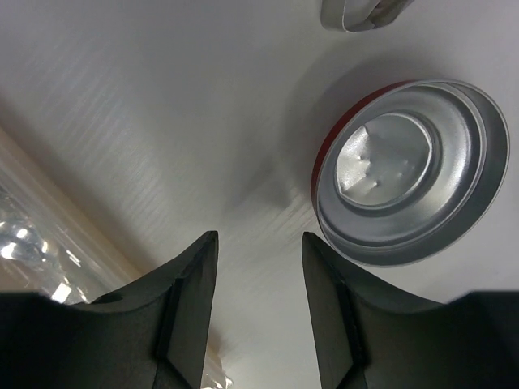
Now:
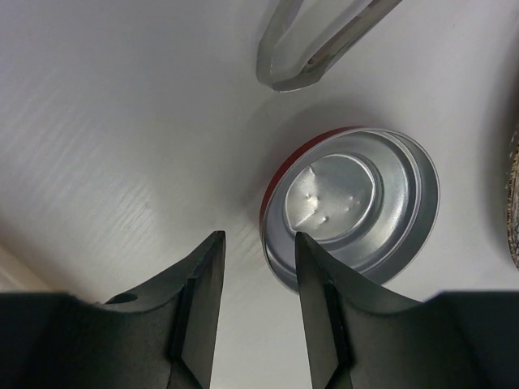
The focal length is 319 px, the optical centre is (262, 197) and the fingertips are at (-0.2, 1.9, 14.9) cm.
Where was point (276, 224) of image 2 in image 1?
[327, 190]
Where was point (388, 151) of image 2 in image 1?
[451, 108]
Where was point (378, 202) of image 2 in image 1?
[435, 165]
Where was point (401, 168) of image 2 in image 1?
[465, 126]
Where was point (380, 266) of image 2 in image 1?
[434, 234]
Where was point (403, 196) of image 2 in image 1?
[464, 160]
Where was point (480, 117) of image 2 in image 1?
out of view
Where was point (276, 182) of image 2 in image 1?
[328, 146]
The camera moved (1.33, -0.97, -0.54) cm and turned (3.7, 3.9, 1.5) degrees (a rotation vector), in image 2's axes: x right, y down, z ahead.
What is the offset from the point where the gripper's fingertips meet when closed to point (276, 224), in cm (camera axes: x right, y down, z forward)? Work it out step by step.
Same point in image 1: (327, 190)
Lens distortion: small
Corrected for the turn = (327, 190) rotated by (-3.7, -3.9, -1.5) degrees = (305, 209)
Parallax in x = 305 - 276 = 29 px
Pixels from centre = 305 - 262 = 43 px
Depth = (focal length * move right - pixels from centre * move ahead) / parallax = (319 * 1.33 - 43 * (-0.54)) / 29 = (424.27 - (-23.22)) / 29 = 447.49 / 29 = 15.4 cm
Right of the camera = (x - centre x) * depth / focal length = (276 - 262) * 15.4 / 319 = 0.7 cm
Down from the camera = (y - centre y) * depth / focal length = (224 - 197) * 15.4 / 319 = 1.3 cm
From the fingertips = (right, down, depth) - fingertips = (0.7, 1.3, 15.4) - (-0.2, 1.9, 14.9) = (0.9, -0.6, 0.5) cm
Between the fingers? maybe
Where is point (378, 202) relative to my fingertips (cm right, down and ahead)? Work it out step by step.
Same point in image 1: (435, 165)
Lens distortion: small
Corrected for the turn = (435, 165) rotated by (-3.7, -3.9, -1.5) degrees = (407, 182)
Parallax in x = 407 - 378 = 29 px
Pixels from centre = 407 - 262 = 145 px
Depth = (focal length * move right - pixels from centre * move ahead) / parallax = (319 * 1.33 - 145 * (-0.54)) / 29 = (424.27 - (-78.3)) / 29 = 502.57 / 29 = 17.3 cm
Right of the camera = (x - centre x) * depth / focal length = (378 - 262) * 17.3 / 319 = 6.3 cm
Down from the camera = (y - centre y) * depth / focal length = (202 - 197) * 17.3 / 319 = 0.3 cm
From the fingertips = (right, down, depth) - fingertips = (6.3, 0.3, 17.3) - (-0.2, 1.9, 14.9) = (6.5, -1.6, 2.4) cm
Between the fingers? no
